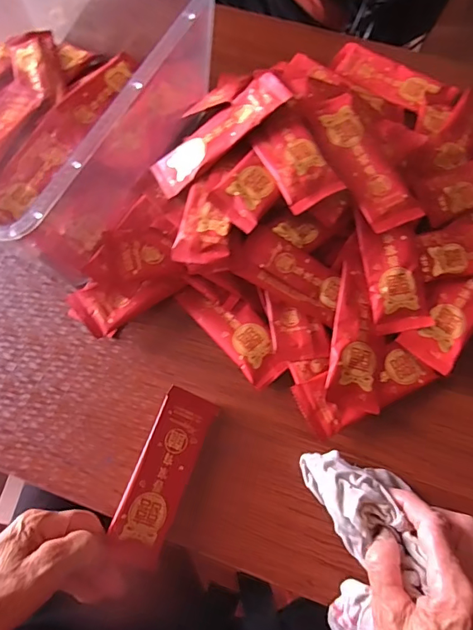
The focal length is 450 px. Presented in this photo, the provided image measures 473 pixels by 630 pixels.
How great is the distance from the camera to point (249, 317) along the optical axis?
1.338 feet

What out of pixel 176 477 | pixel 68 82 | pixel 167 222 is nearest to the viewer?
pixel 176 477

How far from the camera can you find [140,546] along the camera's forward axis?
0.34 metres

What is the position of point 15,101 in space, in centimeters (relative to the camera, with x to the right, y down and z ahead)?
(-22.5, -21.7, 45.4)

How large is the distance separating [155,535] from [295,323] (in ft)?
0.67

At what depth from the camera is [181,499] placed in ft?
1.19

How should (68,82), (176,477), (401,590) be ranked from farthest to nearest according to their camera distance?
1. (68,82)
2. (176,477)
3. (401,590)

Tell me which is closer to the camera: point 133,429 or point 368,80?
point 133,429

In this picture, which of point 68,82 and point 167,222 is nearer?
point 167,222

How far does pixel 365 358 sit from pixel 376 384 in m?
0.03

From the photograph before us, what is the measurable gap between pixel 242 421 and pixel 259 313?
0.320ft

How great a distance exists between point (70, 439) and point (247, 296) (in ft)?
0.65

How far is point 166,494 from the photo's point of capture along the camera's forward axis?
0.36 m

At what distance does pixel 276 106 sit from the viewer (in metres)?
0.38

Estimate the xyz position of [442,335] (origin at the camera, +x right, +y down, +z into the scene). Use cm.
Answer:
(17.6, 1.7, 38.3)

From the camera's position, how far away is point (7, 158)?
1.382 ft

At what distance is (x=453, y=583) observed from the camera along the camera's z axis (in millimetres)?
271

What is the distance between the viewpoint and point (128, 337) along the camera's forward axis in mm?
412

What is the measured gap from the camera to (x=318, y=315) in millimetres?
389

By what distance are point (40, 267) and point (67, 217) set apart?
58 mm

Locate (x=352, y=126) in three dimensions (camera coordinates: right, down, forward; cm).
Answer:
(10.2, -16.6, 39.3)

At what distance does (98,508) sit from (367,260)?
0.31 metres

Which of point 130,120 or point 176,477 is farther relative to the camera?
point 130,120
